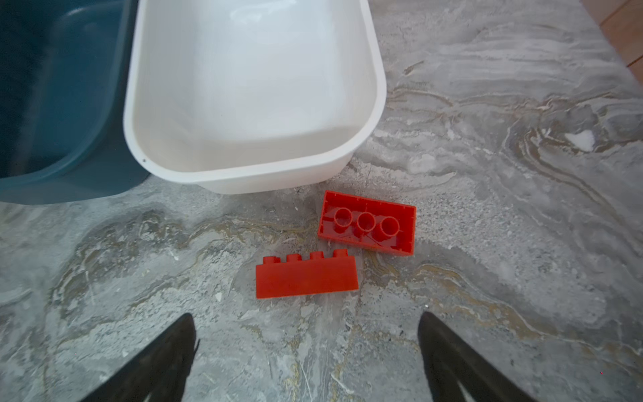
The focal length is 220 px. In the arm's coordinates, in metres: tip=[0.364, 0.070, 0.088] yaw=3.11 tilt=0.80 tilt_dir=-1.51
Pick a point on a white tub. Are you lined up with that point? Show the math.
White tub: at (250, 174)
Going straight down, the gripper lands at: (319, 306)
Gap right in the picture ≈ -0.036 m
Gap up in the picture ≈ 0.072 m
Picture right, in the arm's axes = (cos(yaw), sin(yaw)) = (cos(3.11), sin(3.11)) = (-1.000, 0.032)
Picture up, in the arm's axes = (-sin(yaw), cos(yaw)) = (-0.032, -1.000)
Move = gap right * picture right + gap up * picture up = -0.036 * (-1.000, 0.032) + 0.072 * (-0.032, -1.000) = (0.034, -0.073) m
New position = tip + move = (0.364, 0.070) + (0.034, -0.073) = (0.398, -0.003) m
Distance to move = sqrt(0.034^2 + (-0.073)^2) = 0.081 m
Lined up (within 0.02 m)? 0.081 >= 0.02, so no
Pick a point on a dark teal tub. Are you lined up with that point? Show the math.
Dark teal tub: at (69, 174)
Going straight down, the gripper lands at: (319, 306)
Gap right in the picture ≈ -0.163 m
Gap up in the picture ≈ 0.077 m
Picture right, in the arm's axes = (cos(yaw), sin(yaw)) = (cos(3.11), sin(3.11)) = (-1.000, 0.032)
Picture up, in the arm's axes = (-sin(yaw), cos(yaw)) = (-0.032, -1.000)
Move = gap right * picture right + gap up * picture up = -0.163 * (-1.000, 0.032) + 0.077 * (-0.032, -1.000) = (0.161, -0.082) m
New position = tip + move = (0.364, 0.070) + (0.161, -0.082) = (0.525, -0.012) m
Distance to move = sqrt(0.161^2 + (-0.082)^2) = 0.181 m
Lined up (within 0.02 m)? 0.181 >= 0.02, so no
